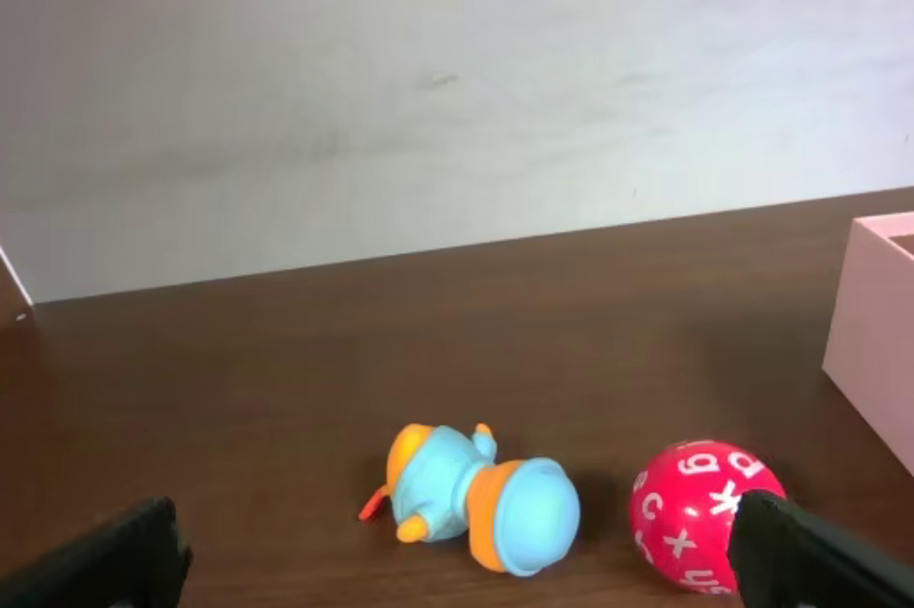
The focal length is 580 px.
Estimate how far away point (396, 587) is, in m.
0.277
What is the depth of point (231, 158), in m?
0.584
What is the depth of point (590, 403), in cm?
37.0
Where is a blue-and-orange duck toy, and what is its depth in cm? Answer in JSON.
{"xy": [455, 493], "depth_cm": 28.1}
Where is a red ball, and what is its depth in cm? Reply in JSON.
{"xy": [693, 484], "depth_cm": 23.7}
